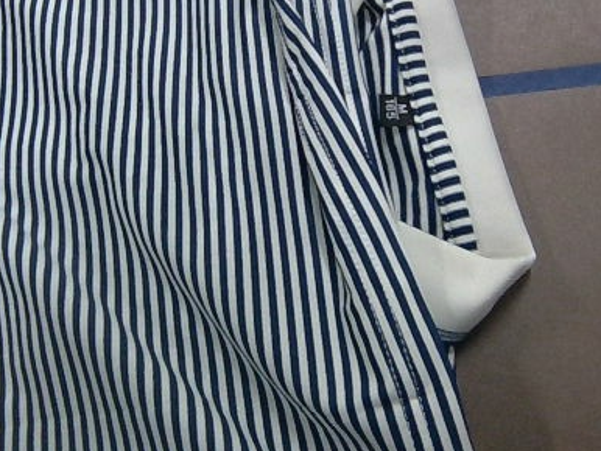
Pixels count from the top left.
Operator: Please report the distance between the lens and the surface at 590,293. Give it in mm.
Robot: approximately 280mm
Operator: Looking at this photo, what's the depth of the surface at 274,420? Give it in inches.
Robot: approximately 11.2in
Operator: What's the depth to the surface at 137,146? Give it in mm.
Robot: approximately 317mm
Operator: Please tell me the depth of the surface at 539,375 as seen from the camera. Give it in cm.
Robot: approximately 27.5cm
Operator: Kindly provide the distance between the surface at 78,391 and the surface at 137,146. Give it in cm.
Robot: approximately 10.7cm
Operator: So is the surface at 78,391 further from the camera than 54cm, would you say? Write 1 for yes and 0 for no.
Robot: 0
